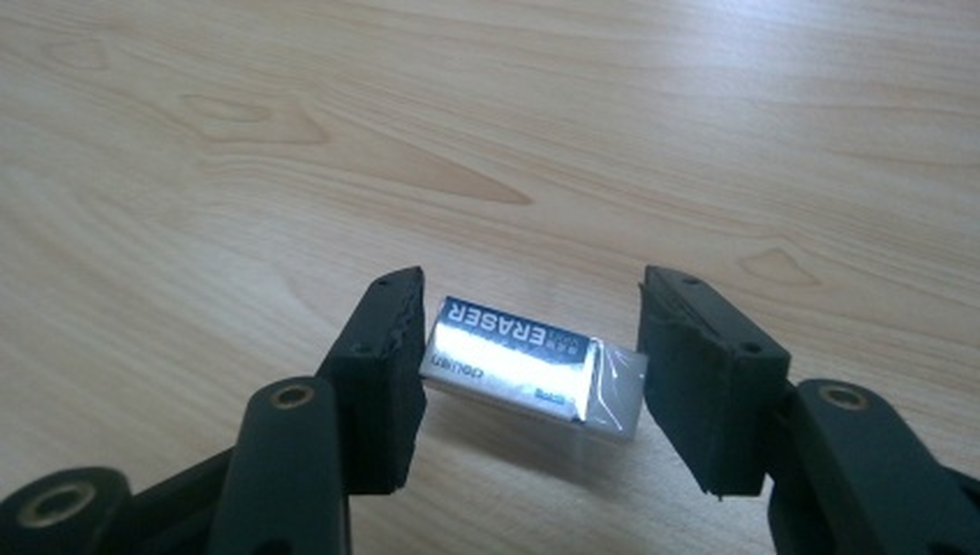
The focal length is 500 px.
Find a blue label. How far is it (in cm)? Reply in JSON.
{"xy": [560, 345], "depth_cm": 8.2}
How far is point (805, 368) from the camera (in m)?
0.129
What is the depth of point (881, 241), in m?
0.145
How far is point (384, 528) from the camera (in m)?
0.117
